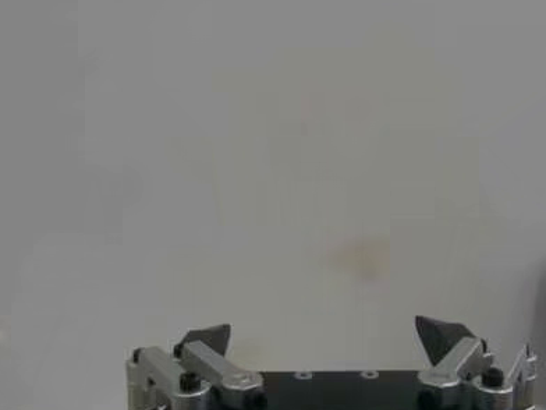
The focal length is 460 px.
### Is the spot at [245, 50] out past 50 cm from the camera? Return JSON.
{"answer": true}

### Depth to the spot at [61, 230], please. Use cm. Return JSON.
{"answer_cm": 68.9}

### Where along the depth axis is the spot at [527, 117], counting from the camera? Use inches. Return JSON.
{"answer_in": 29.3}

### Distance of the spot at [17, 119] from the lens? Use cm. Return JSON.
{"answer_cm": 70.2}

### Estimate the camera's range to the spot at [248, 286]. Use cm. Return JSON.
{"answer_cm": 70.1}

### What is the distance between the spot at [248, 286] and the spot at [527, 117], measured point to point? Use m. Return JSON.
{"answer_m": 0.538}

